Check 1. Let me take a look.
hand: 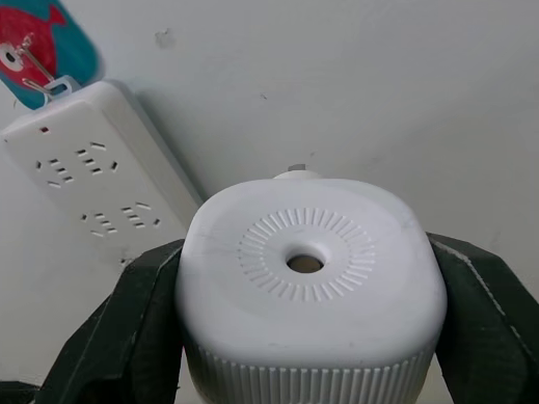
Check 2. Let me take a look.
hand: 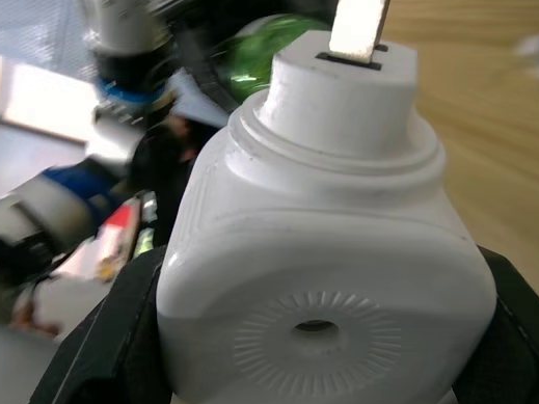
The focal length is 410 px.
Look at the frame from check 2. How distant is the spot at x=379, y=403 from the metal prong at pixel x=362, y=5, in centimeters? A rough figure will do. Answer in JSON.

{"result_cm": 7}

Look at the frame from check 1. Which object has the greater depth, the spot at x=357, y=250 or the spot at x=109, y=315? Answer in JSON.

{"result": "spot at x=357, y=250"}

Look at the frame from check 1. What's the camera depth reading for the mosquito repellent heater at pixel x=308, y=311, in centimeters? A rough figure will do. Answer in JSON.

{"result_cm": 8}

